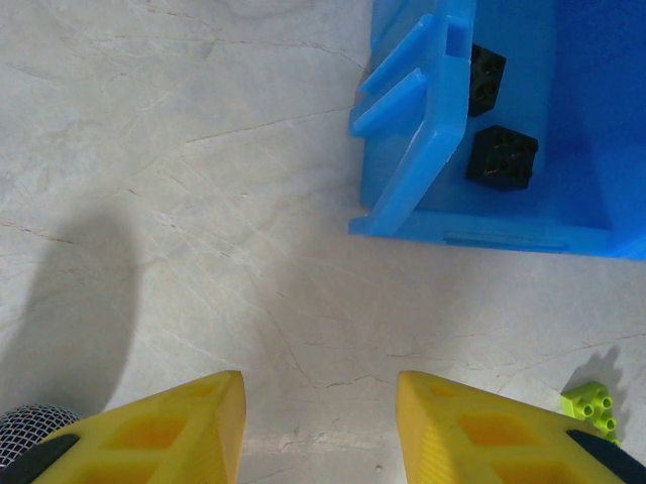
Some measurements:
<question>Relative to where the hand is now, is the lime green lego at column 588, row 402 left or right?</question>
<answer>right</answer>
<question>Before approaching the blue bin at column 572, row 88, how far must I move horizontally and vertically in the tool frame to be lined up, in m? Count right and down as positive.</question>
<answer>0.160, -0.052</answer>
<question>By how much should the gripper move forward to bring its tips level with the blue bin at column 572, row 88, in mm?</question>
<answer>196</answer>
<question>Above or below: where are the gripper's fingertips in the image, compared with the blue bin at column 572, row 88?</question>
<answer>Below</answer>
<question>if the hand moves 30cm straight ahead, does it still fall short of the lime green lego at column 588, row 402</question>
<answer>No</answer>
